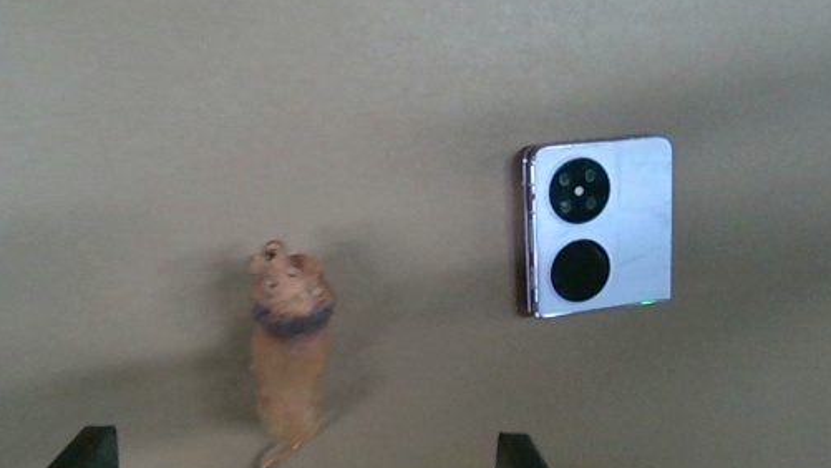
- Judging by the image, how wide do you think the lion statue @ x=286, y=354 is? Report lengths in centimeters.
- Approx. 3.2 centimeters
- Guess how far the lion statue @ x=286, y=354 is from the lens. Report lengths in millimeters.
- Approx. 260 millimeters
